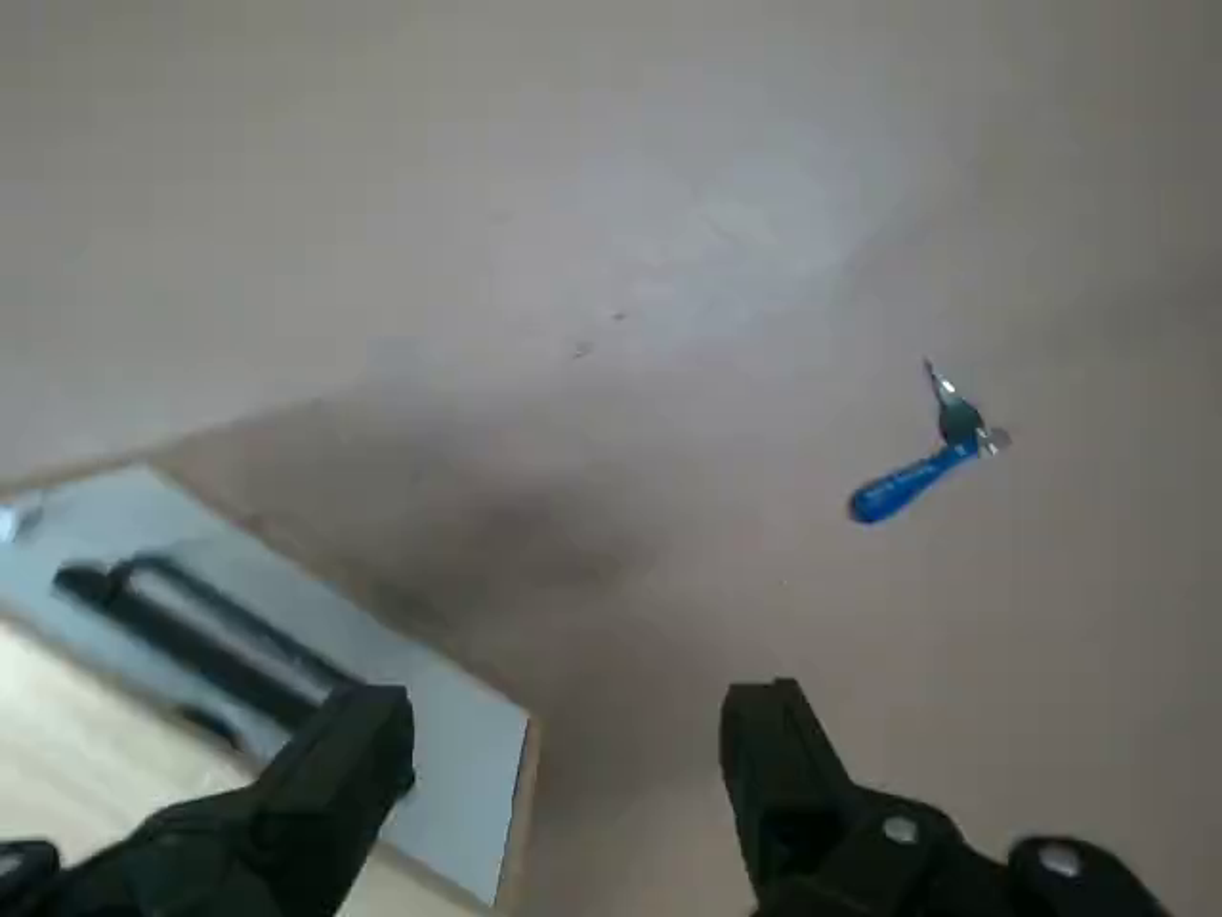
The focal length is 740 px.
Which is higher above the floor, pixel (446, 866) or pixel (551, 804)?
Pixel (446, 866)
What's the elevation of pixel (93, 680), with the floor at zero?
21.1cm
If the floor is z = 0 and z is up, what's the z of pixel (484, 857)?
17.4cm
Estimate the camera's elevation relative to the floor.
51.4cm
